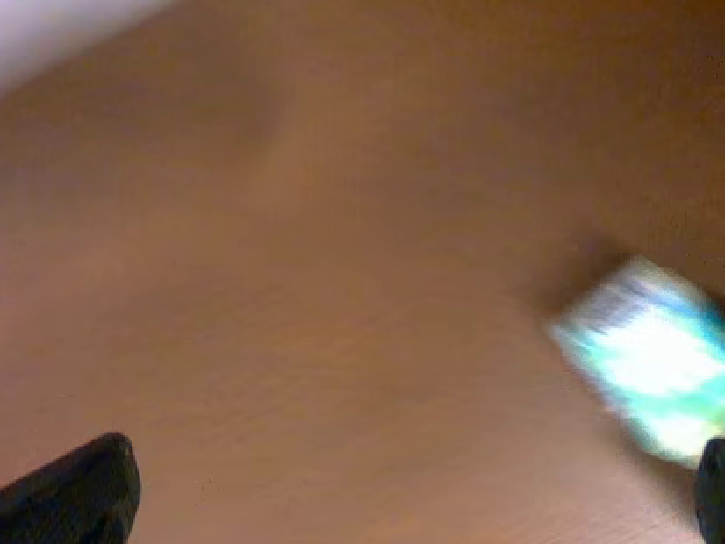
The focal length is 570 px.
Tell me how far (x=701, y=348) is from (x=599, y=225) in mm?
80

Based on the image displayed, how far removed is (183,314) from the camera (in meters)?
0.32

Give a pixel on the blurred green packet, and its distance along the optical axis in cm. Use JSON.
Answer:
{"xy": [667, 357], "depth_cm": 27.5}

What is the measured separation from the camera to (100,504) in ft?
0.29

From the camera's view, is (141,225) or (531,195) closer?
(531,195)

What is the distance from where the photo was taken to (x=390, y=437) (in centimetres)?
29.8

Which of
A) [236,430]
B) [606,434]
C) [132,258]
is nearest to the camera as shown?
[606,434]

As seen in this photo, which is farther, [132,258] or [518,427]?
[132,258]

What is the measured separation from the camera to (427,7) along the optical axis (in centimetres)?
31.7

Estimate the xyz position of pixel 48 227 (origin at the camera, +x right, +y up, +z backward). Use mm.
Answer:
(-180, 26, -344)

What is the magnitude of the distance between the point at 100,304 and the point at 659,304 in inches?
11.91

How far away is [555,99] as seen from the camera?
30.0 cm

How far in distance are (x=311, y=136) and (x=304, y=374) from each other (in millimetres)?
132

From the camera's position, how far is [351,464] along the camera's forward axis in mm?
300

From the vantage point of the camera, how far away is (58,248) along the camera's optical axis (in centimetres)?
34.1

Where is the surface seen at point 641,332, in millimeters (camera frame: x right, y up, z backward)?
(142, -31, -278)

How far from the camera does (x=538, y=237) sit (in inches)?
11.60

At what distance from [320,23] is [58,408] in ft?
0.86
